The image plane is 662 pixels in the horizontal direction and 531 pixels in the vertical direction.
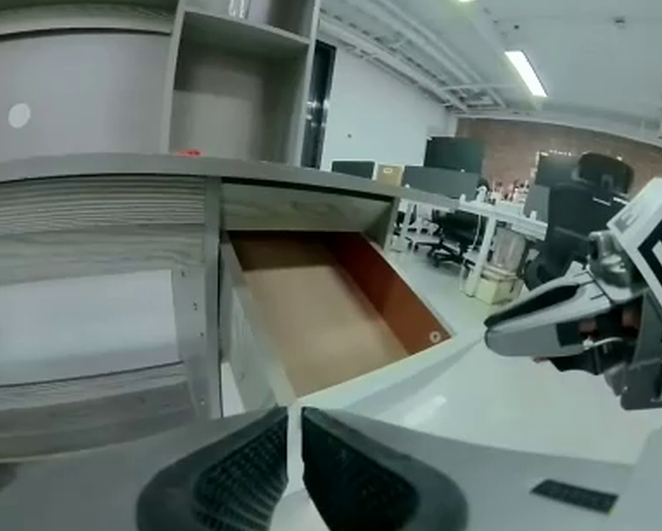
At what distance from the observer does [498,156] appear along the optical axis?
14.282 ft

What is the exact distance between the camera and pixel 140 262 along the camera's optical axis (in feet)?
0.533

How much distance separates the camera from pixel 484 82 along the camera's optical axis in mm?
3514

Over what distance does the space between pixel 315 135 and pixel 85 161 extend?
12.388ft

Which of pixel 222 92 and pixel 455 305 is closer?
pixel 222 92

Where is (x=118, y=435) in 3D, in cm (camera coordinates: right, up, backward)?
(-37.2, -30.1, -31.8)

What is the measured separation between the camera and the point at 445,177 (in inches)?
88.81

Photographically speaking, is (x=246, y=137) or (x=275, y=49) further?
(x=246, y=137)

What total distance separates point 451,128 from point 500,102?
109.8 cm

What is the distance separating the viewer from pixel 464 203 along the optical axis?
211.3 centimetres

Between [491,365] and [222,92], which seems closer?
[222,92]

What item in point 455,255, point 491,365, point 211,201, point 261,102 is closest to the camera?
point 211,201

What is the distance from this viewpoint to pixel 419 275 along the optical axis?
2.525 metres

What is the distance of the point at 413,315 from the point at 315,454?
8.02 inches

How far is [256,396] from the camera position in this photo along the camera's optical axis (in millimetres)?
156

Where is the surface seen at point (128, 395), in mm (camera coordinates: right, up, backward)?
(-397, -256, -389)

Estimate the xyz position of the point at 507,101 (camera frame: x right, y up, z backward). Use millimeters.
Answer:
(3171, 2920, -3859)

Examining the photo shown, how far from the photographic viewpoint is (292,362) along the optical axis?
0.698 feet

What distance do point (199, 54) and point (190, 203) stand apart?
0.487m

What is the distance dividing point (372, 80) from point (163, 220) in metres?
4.429

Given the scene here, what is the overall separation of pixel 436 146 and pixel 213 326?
2.732 metres

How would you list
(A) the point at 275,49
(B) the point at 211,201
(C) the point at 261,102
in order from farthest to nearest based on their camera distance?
(C) the point at 261,102, (A) the point at 275,49, (B) the point at 211,201

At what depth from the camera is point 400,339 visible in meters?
0.281
